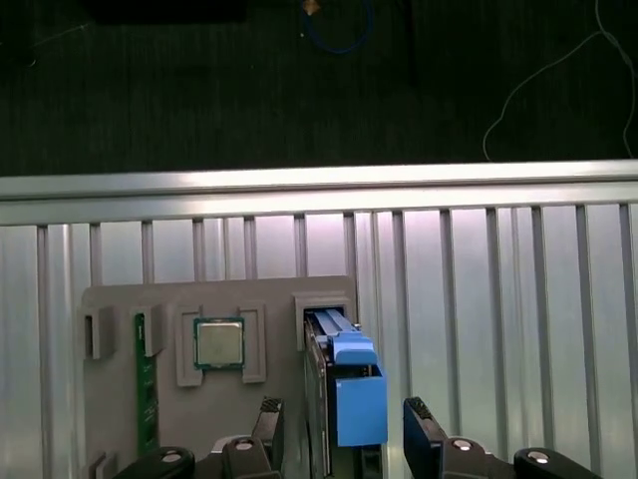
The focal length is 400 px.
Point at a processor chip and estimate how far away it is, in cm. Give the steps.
Pixel: (217, 336)
Edge pixels: (219, 318), (219, 368)
Size in the image = 368 − 318 = 50 px
Real size ≈ 3.6 cm
Depth = focal length × real size / size in the image = 400 × 3.6 / 50 = 28.8 cm
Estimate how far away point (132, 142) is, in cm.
108.6
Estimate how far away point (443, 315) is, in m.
0.320
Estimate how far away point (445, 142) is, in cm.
115.7
